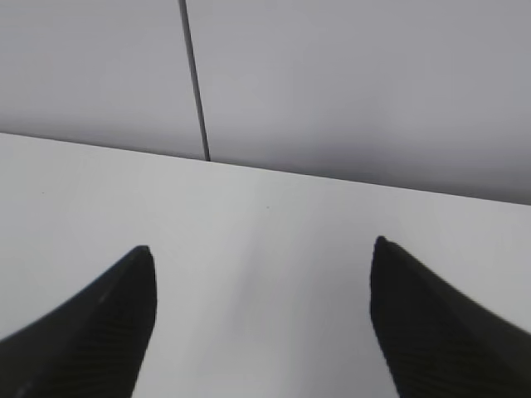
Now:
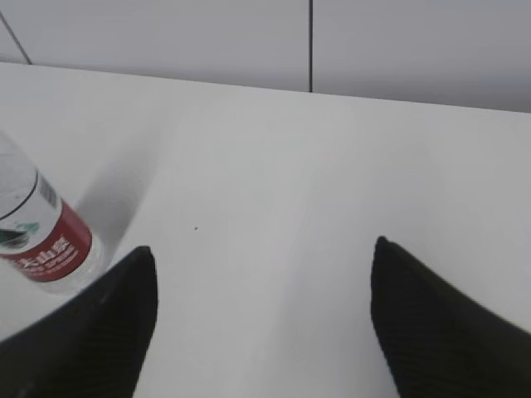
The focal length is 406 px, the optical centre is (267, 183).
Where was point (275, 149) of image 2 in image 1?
hidden
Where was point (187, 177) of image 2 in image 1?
out of view
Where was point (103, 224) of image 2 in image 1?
out of view
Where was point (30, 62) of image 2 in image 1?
out of view
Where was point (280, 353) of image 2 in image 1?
out of view
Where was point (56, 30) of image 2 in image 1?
out of view
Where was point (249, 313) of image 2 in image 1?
out of view
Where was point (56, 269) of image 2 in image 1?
out of view
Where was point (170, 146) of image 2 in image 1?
out of view
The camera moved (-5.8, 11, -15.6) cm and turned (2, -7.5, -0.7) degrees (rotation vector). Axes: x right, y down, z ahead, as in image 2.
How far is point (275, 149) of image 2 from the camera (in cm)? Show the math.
In image 1: hidden, so can't triangulate
Depth by eye ≈ 45.1 cm
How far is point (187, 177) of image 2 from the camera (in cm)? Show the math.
In image 1: out of view, so can't triangulate
Depth by eye ≈ 43.6 cm
